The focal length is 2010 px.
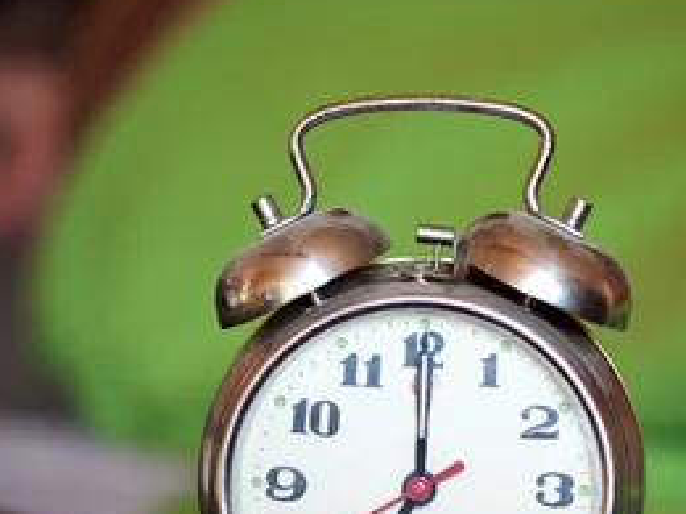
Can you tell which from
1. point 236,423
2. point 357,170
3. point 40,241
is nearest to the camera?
point 236,423

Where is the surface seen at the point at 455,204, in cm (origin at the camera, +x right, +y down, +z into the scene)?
(8, -4, 143)

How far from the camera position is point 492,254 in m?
0.72

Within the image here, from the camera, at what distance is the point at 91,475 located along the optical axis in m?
1.49

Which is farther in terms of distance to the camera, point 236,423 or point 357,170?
point 357,170

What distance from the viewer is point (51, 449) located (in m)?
1.61

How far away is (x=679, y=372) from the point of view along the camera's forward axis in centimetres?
119

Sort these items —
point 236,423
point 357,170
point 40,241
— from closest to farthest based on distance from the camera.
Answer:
1. point 236,423
2. point 357,170
3. point 40,241

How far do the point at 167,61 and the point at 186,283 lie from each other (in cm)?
32

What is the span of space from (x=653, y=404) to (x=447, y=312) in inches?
19.5

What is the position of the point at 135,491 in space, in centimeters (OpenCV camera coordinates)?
(-15, 17, 143)

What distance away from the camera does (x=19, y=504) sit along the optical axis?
4.58 feet

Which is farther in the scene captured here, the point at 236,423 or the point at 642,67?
the point at 642,67

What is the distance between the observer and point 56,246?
179 cm

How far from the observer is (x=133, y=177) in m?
1.73

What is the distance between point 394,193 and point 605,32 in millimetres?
225

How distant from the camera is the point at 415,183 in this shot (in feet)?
4.86

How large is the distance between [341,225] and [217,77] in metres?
1.01

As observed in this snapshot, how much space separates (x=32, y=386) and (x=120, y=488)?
0.41 metres

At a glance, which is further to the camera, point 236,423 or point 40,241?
point 40,241

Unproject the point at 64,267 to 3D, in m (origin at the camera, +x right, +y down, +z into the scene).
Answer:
(-0.24, 0.01, 1.78)

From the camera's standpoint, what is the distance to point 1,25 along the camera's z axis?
6.65 ft

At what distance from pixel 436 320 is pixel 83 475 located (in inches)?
31.6
